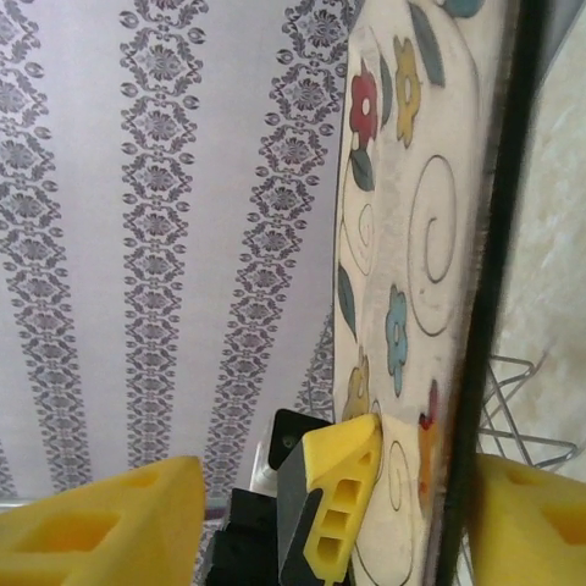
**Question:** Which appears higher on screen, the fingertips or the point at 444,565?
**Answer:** The fingertips.

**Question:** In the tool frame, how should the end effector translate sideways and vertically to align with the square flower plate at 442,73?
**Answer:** 26 millimeters right, 71 millimeters up.

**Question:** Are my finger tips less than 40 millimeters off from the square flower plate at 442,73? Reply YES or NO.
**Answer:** NO.

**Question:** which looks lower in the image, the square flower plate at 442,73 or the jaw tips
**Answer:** The jaw tips.

